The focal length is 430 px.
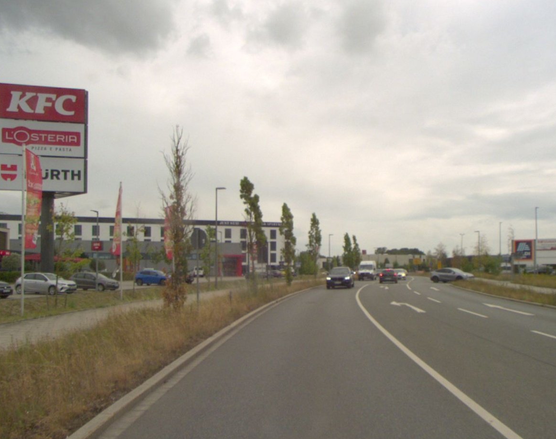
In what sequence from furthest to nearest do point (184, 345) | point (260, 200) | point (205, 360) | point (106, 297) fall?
1. point (106, 297)
2. point (260, 200)
3. point (184, 345)
4. point (205, 360)

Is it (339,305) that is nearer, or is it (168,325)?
(168,325)

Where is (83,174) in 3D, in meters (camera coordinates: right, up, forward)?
(-19.44, 4.35, 44.51)

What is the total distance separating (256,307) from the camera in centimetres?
1654

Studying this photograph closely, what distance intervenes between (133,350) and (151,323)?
180cm

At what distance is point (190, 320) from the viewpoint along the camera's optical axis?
10.0m

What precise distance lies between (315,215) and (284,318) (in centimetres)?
3041

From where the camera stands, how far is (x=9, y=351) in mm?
8305

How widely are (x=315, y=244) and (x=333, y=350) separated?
35659 mm

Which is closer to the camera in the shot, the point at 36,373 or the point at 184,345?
the point at 36,373

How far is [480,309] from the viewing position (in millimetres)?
16879

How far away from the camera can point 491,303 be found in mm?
19705

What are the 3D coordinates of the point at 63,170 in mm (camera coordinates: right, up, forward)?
(-21357, 4714, 44274)

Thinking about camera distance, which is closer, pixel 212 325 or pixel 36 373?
pixel 36 373

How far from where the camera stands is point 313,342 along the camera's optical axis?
9.42 metres

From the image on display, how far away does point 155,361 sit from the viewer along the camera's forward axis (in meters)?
7.42

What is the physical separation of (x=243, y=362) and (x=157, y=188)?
235 inches

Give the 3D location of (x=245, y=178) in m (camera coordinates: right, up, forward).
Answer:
(-1.69, 2.05, 23.11)

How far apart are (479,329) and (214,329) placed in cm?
690

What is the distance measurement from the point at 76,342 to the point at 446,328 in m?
8.99

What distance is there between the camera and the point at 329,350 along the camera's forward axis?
848 centimetres

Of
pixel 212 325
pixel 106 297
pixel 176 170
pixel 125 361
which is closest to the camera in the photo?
pixel 125 361

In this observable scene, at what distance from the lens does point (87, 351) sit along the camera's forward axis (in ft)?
26.1
